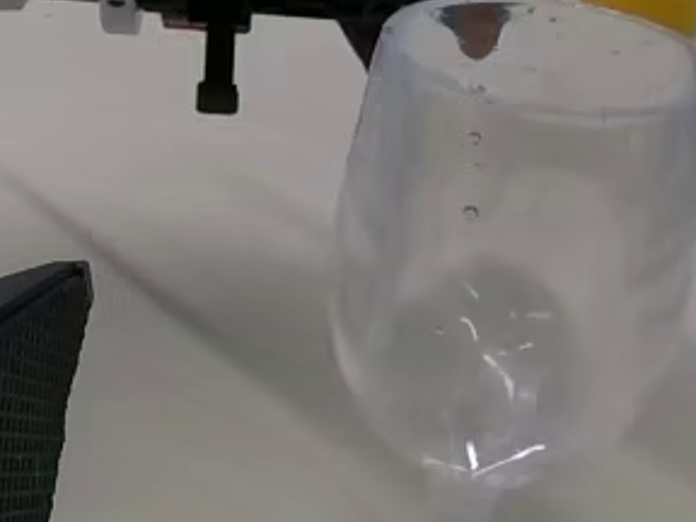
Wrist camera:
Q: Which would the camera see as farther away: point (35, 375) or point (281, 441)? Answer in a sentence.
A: Point (281, 441) sits farther back.
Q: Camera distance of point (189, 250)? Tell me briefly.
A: Looks like 409 millimeters.
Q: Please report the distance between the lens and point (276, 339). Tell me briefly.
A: 363 millimeters, roughly.
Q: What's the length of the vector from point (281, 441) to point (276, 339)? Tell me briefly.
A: Straight line: 53 millimeters.
